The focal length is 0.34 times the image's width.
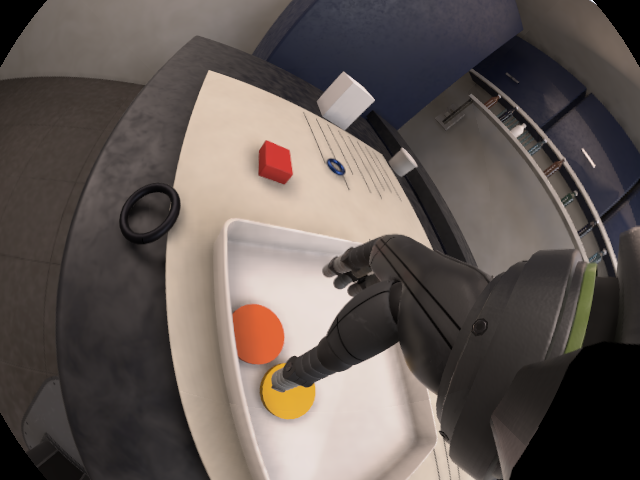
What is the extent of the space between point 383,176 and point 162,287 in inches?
31.16

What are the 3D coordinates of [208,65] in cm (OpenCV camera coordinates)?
(-37.4, -58.5, 50.1)

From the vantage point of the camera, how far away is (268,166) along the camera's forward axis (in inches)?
13.51

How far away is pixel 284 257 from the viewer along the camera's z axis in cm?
30.2

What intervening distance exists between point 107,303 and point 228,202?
0.21 m

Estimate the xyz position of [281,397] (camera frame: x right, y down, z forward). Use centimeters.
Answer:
(-4.1, 16.8, 18.9)

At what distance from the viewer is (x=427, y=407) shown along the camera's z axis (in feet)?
0.88

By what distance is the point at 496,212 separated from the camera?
1.59 metres

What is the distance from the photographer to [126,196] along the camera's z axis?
0.21m

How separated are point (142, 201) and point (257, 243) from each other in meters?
0.18

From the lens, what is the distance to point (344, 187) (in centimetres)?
53.4

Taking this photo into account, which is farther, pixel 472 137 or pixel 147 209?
pixel 472 137

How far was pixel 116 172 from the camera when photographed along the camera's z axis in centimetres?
20.9

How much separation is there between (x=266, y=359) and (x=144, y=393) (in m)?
0.14

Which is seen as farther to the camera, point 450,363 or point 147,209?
point 147,209

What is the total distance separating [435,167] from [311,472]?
2.58 metres

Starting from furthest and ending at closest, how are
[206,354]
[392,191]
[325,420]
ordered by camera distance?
1. [392,191]
2. [325,420]
3. [206,354]

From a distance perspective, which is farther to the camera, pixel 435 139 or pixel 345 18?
pixel 435 139

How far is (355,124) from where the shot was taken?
110.0 cm

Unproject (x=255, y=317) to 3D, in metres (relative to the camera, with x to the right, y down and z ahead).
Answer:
(-0.071, 0.085, 0.223)

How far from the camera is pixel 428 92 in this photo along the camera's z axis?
1.38 metres

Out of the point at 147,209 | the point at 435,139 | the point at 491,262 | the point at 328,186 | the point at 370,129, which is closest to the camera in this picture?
the point at 147,209

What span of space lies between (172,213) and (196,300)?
103 millimetres
